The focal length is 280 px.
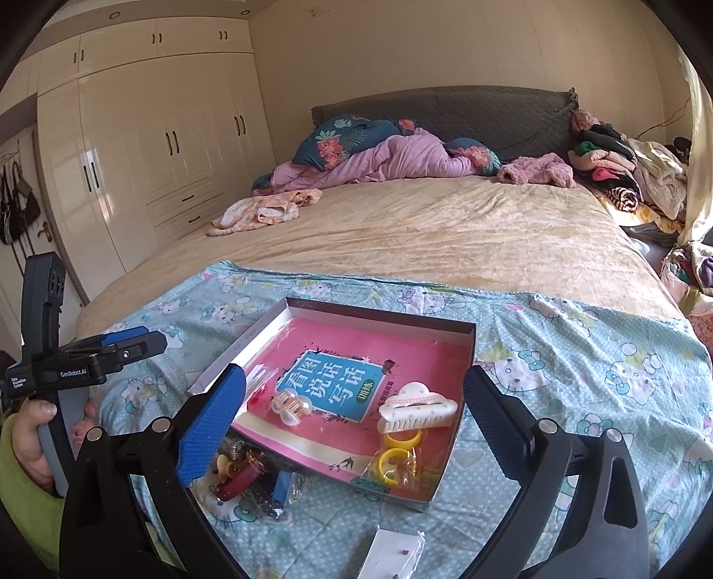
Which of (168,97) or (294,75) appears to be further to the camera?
(294,75)

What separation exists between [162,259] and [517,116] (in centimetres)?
218.2

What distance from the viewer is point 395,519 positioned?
0.17m

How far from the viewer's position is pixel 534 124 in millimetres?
1250

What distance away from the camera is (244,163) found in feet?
7.89

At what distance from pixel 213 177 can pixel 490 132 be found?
232.2cm

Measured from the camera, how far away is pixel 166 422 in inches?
2.64

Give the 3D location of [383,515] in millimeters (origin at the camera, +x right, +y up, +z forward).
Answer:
(26, -194, 179)

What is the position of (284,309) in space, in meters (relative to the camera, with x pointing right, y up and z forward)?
(-0.114, -0.027, 0.440)

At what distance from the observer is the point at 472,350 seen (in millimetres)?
286

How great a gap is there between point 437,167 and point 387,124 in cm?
46.6

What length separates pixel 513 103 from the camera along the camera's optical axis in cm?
127.0

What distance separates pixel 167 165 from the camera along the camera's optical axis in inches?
66.90

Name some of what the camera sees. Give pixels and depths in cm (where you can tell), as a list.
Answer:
- small pale clip (290, 405): 25.8 cm
- Hello Kitty blanket (579, 370): 24.2 cm
- white card (392, 555)
- shallow dark-walled box (468, 352)
- pink booklet (401, 352): 34.5 cm

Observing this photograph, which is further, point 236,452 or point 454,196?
point 454,196

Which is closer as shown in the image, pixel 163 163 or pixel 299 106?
pixel 163 163

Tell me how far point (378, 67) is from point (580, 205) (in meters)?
1.92

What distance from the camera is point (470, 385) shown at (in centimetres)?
10.1
